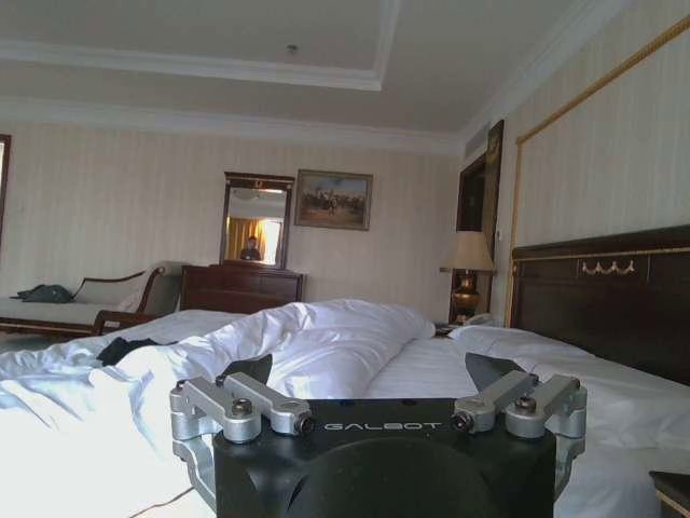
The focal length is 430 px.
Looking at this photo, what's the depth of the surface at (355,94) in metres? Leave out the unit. 3.73
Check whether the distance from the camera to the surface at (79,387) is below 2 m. yep
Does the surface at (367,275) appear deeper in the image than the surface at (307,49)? yep
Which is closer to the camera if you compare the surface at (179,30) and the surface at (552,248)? surface at (552,248)
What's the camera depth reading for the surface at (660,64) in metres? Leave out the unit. 1.71
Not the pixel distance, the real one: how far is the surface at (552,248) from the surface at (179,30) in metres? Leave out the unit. 2.99
